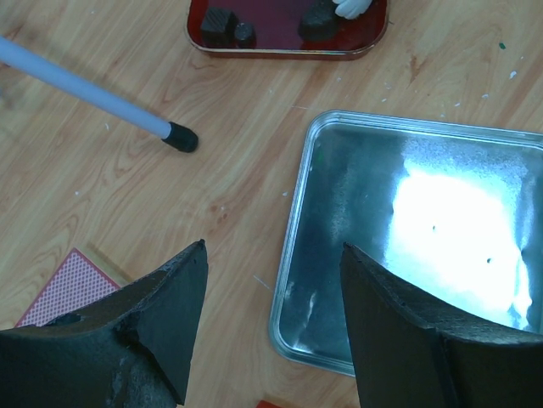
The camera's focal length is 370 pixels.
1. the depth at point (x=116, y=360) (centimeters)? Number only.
6.4
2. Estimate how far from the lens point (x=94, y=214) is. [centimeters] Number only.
31.3
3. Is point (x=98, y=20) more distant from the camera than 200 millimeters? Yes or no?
yes
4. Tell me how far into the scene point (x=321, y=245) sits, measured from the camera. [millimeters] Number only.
271
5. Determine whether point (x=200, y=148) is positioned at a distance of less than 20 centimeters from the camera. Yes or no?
no
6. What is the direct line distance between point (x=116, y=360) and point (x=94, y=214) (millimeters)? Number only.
279
